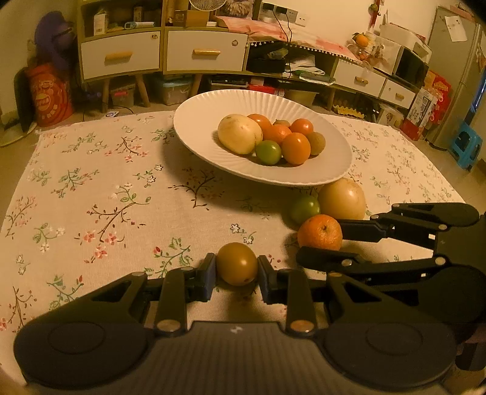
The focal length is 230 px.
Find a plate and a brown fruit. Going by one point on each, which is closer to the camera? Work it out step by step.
Plate: pixel (194, 122), depth: about 24.2 cm
Brown fruit: pixel (237, 263), depth: about 14.2 cm
Comparison: 14.2 < 24.2
Closer to the camera: brown fruit
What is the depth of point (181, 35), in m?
0.73
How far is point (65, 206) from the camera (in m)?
0.17
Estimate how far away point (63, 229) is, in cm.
15.4
